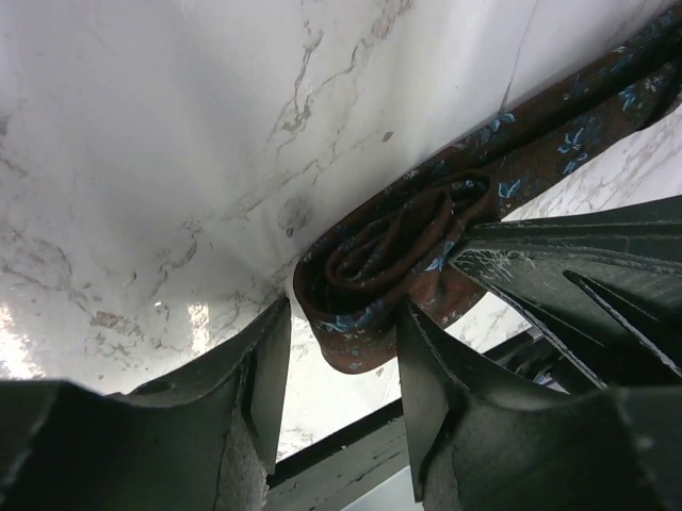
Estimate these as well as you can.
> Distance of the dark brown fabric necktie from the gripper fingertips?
2.7 centimeters, roughly.
